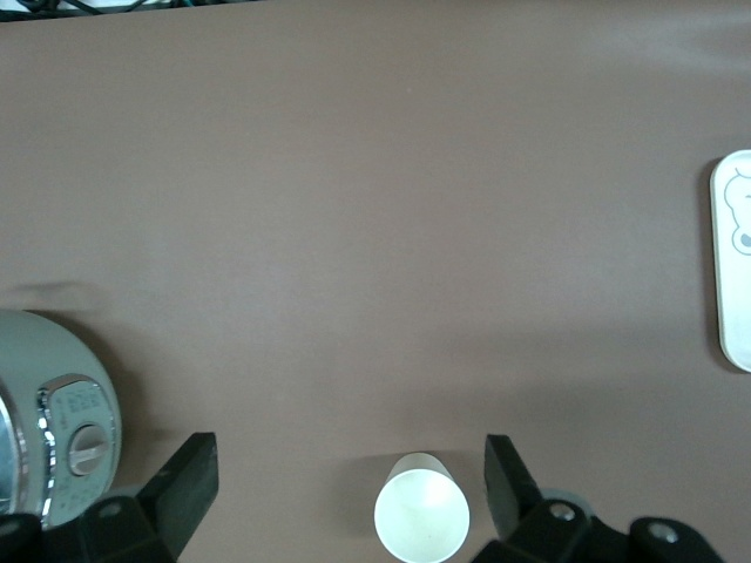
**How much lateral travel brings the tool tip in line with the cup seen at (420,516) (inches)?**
right 1.8 inches

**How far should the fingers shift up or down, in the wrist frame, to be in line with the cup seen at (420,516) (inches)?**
down 5.9 inches

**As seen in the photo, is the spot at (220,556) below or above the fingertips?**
below

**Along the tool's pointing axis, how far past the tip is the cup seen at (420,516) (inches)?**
8.0 inches

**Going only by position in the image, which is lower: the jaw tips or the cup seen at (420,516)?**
the cup seen at (420,516)

